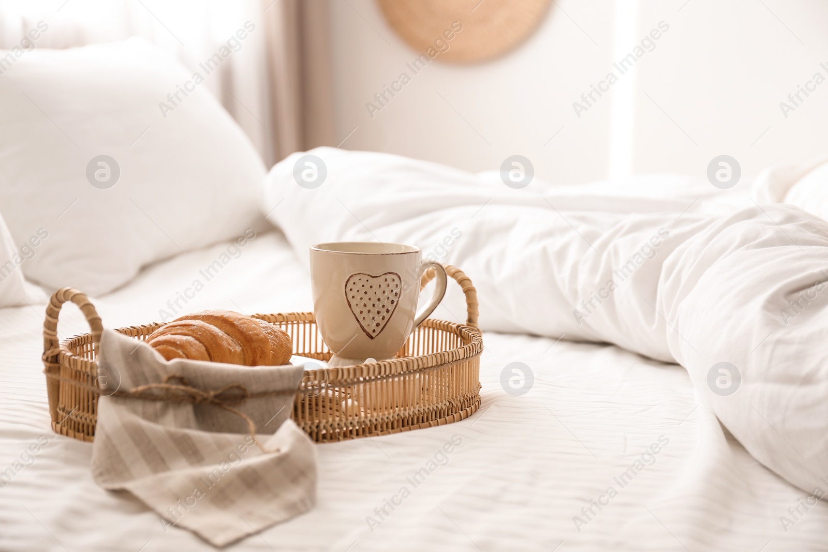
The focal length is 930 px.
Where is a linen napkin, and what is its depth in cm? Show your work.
Location: (201, 442)
Edges: (99, 382), (314, 500)
Span in pixels = √((314 − 99)² + (500 − 382)²) = 245 px
Real span ≈ 17.8 cm
Depth = focal length × real span ÷ span in pixels = 930 × 17.8 ÷ 245 = 67.6 cm
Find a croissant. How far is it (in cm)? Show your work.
Location: (223, 340)
Edges: (150, 335), (292, 345)
Span in pixels = √((292 − 150)² + (345 − 335)²) = 142 px
Real span ≈ 11.9 cm
Depth = focal length × real span ÷ span in pixels = 930 × 11.9 ÷ 142 = 77.9 cm
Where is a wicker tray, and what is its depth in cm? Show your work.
Location: (321, 390)
Edges: (46, 371), (477, 377)
Span in pixels = √((477 − 46)² + (377 − 371)²) = 431 px
Real span ≈ 36.0 cm
Depth = focal length × real span ÷ span in pixels = 930 × 36.0 ÷ 431 = 77.7 cm
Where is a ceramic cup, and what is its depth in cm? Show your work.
Location: (368, 296)
Edges: (322, 334), (422, 255)
Span in pixels = √((422 − 322)² + (334 − 255)²) = 127 px
Real span ≈ 11.4 cm
Depth = focal length × real span ÷ span in pixels = 930 × 11.4 ÷ 127 = 83.5 cm
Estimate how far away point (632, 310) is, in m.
1.01
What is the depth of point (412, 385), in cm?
78.6
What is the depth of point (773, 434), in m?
0.72
